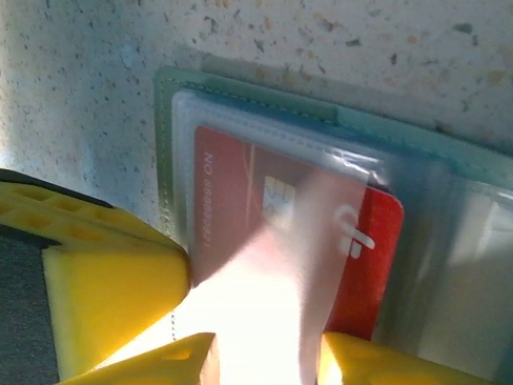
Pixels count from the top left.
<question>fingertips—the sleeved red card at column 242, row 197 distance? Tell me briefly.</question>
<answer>Looks like 1.4 inches.</answer>
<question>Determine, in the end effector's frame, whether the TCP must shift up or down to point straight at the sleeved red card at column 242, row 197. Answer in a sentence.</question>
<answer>Go up.</answer>
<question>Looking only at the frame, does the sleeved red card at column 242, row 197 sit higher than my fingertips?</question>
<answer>Yes.</answer>
